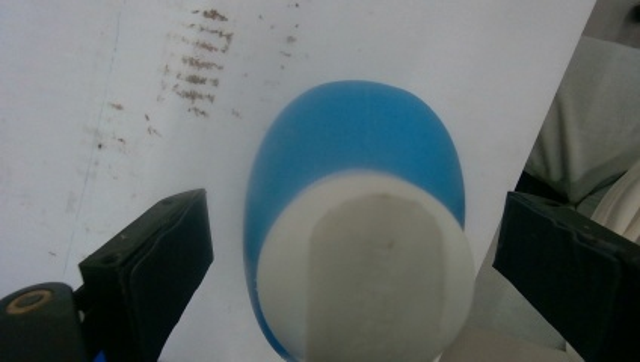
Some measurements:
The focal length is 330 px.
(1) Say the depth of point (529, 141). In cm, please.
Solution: 22.8
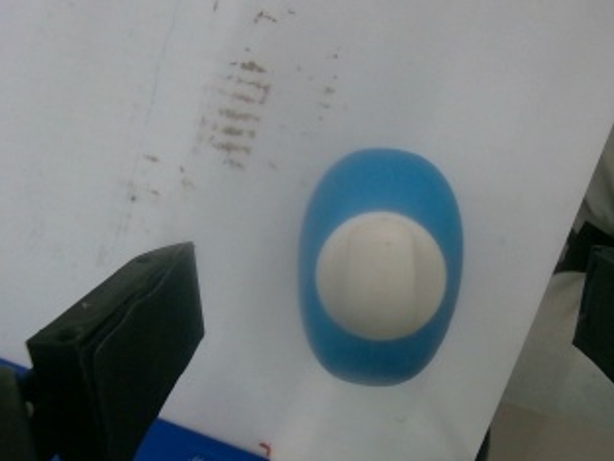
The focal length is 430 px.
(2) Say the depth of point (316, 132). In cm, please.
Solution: 28.9
